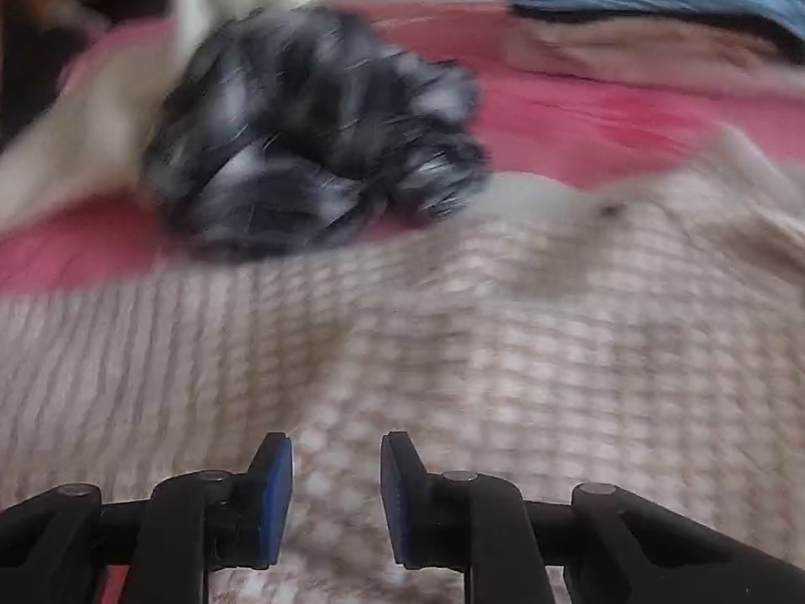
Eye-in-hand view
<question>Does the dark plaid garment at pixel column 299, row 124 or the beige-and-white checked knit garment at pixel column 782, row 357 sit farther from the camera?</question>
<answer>My answer is the dark plaid garment.</answer>
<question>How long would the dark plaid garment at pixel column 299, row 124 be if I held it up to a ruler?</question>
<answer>Maybe 198 mm.</answer>
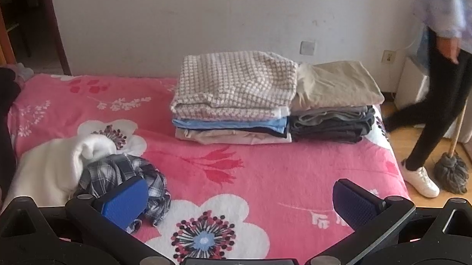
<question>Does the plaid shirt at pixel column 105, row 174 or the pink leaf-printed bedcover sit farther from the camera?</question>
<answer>My answer is the pink leaf-printed bedcover.</answer>
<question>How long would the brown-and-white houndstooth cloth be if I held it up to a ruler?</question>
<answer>Maybe 279 mm.</answer>
